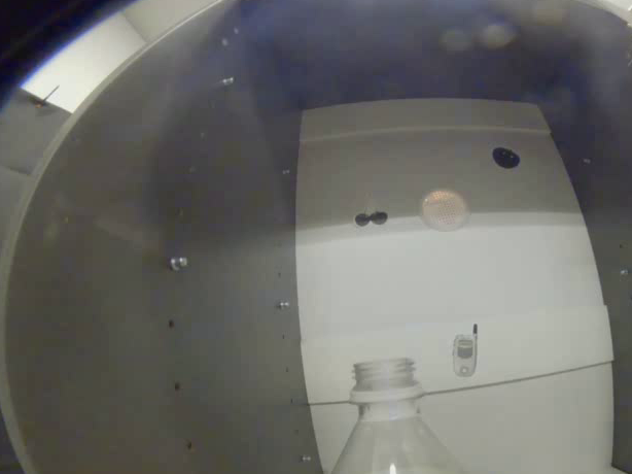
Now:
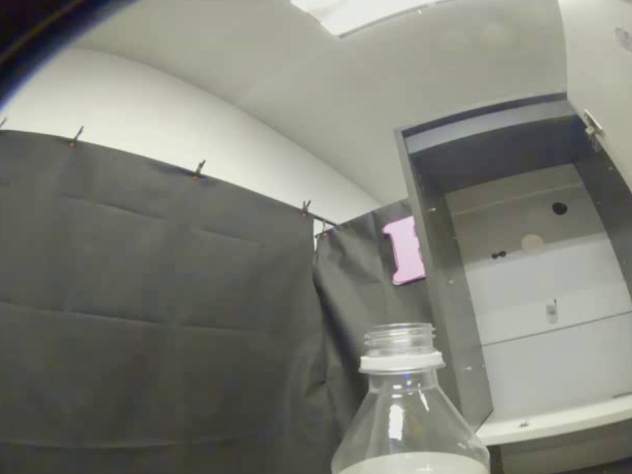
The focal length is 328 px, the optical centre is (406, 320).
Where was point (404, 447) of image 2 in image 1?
moved
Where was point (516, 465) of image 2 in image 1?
out of view
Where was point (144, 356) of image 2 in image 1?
out of view
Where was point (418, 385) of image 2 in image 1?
moved
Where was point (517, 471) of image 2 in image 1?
out of view
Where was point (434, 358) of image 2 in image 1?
moved
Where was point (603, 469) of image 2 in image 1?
out of view
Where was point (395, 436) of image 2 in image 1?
moved
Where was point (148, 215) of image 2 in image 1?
out of view
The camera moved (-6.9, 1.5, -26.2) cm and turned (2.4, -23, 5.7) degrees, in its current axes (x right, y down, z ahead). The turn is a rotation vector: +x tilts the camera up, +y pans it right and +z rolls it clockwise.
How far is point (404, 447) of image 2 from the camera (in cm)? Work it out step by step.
Match in image 1: it moved, so can't triangulate
Depth ≈ 10.4 cm
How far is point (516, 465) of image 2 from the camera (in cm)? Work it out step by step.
Match in image 1: out of view, so can't triangulate
Depth ≈ 67.0 cm
